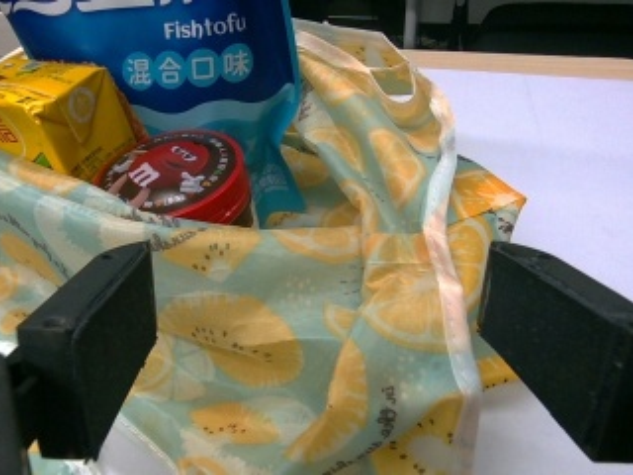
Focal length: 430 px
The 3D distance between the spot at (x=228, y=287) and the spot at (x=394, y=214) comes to 2.5 inches.
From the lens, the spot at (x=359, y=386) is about 4.4 inches away.
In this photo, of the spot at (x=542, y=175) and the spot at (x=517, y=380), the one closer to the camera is the spot at (x=517, y=380).
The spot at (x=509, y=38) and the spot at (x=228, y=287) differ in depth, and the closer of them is the spot at (x=228, y=287).
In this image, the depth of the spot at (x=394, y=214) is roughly 6.2 inches.
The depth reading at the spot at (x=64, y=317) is 2.5 inches.
